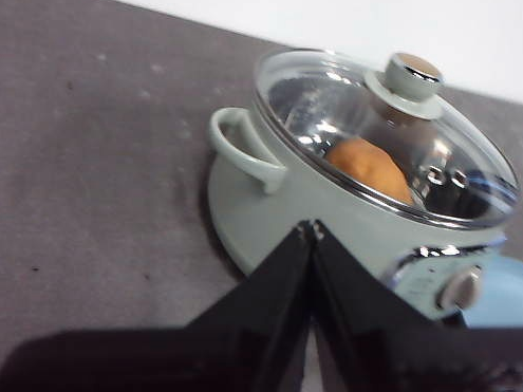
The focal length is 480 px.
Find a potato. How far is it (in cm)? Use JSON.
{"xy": [366, 166], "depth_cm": 40.0}
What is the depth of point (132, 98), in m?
0.544
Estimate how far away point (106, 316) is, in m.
0.321
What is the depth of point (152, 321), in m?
0.330
